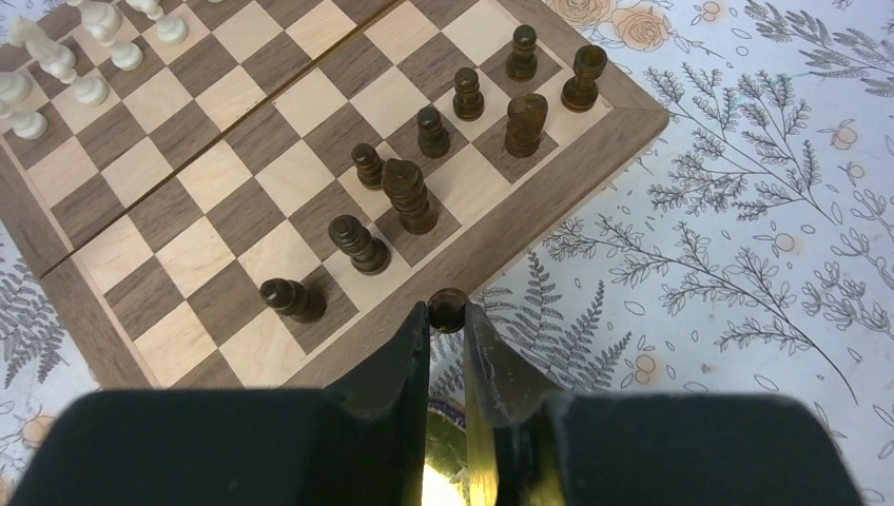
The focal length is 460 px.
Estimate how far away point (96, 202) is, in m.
0.232
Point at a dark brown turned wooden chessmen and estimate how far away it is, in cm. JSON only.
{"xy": [590, 58], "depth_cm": 19.5}
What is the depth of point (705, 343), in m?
0.216
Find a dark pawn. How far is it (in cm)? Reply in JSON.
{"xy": [293, 300], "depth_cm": 17.9}
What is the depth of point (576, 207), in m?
0.219
